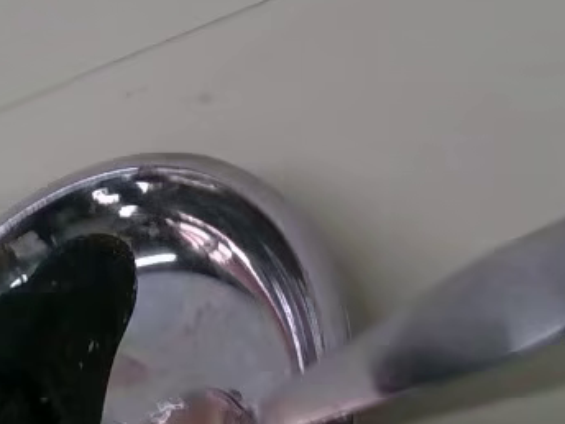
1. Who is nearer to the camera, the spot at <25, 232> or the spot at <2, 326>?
the spot at <2, 326>
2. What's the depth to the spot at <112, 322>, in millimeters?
89 millimeters
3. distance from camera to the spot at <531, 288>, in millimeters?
79 millimeters
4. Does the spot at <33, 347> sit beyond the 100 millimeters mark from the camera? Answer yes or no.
no
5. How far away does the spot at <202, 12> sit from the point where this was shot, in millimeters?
255 millimeters
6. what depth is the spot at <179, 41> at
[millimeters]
251 millimeters
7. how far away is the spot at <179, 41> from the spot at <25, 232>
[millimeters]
99 millimeters
